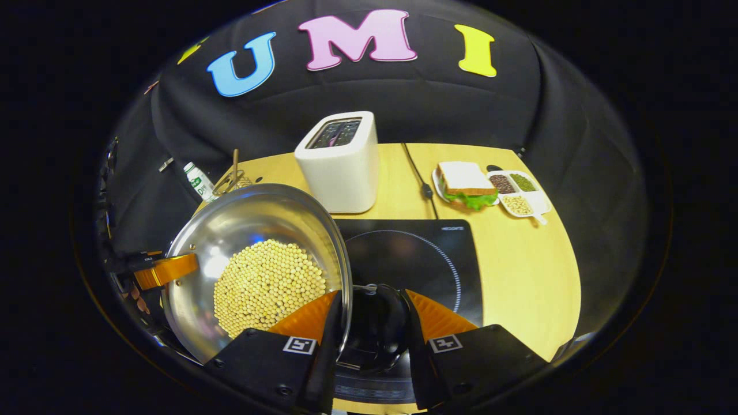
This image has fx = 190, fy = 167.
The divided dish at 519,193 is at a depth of 32.5 cm.
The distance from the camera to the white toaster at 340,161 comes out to 27.3 cm.
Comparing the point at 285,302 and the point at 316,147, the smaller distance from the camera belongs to the point at 285,302.
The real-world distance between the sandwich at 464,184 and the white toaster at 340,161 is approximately 23.8 cm.
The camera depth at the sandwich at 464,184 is 32.5 cm.
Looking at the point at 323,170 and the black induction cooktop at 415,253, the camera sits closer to the black induction cooktop at 415,253.
